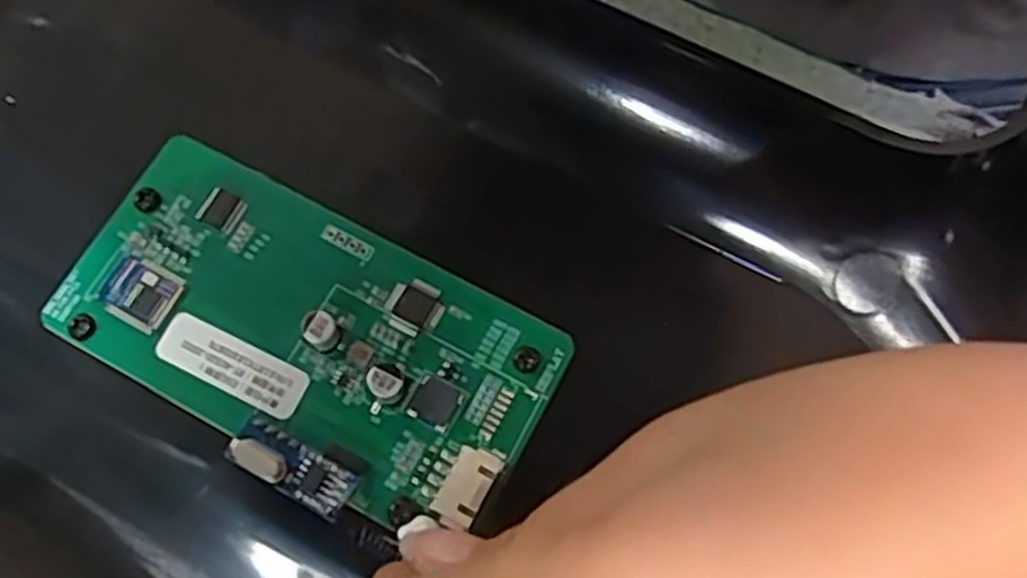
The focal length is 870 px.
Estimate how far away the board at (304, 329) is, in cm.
16.6
